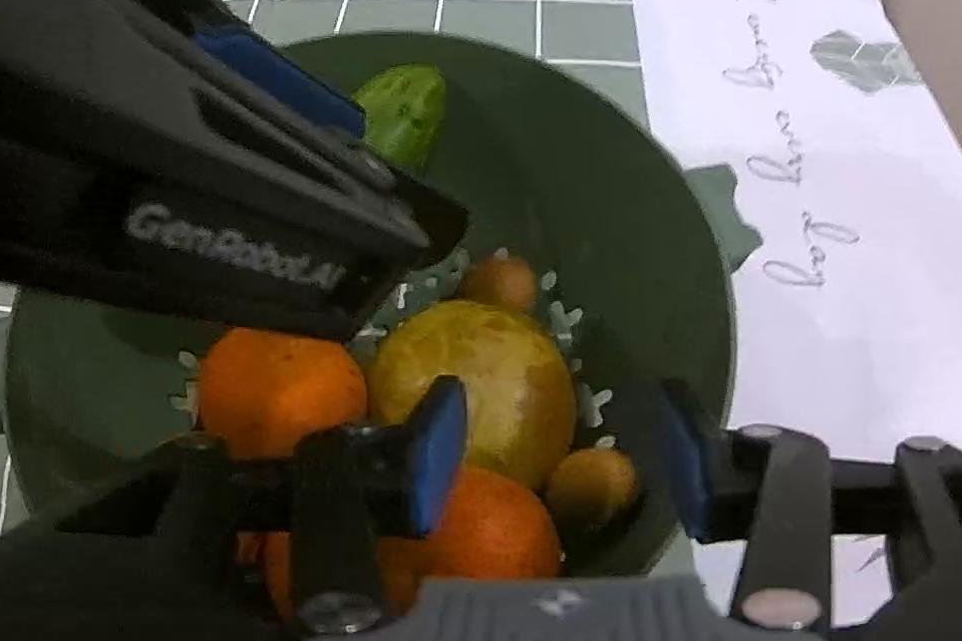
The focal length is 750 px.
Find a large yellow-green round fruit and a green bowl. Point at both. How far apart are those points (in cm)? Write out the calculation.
Large yellow-green round fruit: at (510, 366), depth ≈ 19.3 cm
Green bowl: at (560, 181), depth ≈ 24.2 cm
Difference in the image plane ≈ 5.2 cm
Depth difference = 24.2 - 19.3 = 4.9 cm
Distance = √(difference in the image plane² + depth difference²) = √(5.2² + 4.9²) = 7.1 cm
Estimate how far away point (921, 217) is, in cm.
30.5
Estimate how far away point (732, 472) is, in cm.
9.5
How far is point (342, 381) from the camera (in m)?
0.177
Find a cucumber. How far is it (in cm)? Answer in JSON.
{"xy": [403, 99], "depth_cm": 22.0}
